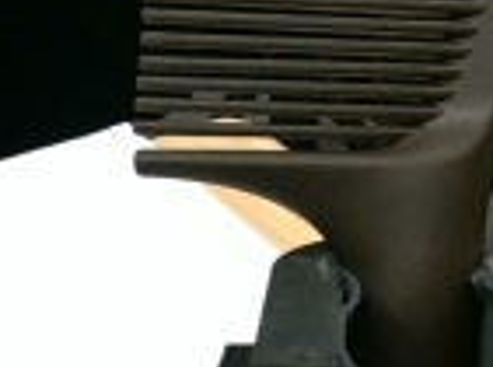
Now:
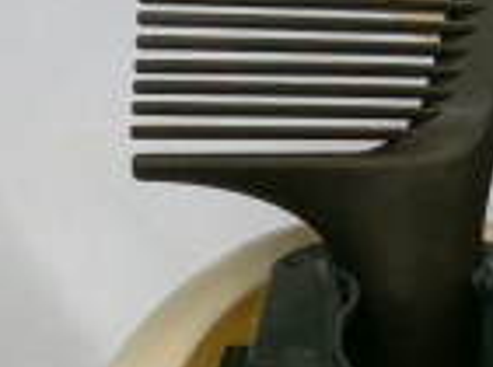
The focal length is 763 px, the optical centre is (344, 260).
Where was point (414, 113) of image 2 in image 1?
moved
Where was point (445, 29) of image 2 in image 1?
moved
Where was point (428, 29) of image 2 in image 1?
moved
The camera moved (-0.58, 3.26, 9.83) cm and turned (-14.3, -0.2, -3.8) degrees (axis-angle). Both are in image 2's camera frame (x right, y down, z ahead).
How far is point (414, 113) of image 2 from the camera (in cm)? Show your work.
Same point in image 1: it moved, so can't triangulate
Depth by eye ≈ 9.3 cm
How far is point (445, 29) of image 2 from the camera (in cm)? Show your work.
Same point in image 1: it moved, so can't triangulate
Depth by eye ≈ 9.2 cm
